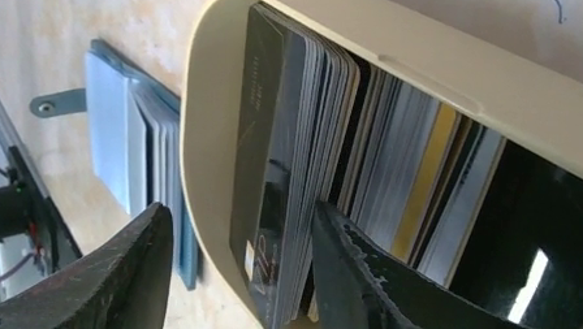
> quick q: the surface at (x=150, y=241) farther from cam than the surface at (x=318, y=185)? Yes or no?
No
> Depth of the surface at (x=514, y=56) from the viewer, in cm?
12.7 centimeters
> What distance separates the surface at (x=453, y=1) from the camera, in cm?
14.8 centimeters
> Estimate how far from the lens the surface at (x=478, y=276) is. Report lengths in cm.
13.4 centimeters
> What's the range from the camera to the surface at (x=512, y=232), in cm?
12.5 centimeters
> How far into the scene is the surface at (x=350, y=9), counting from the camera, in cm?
13.8 centimeters
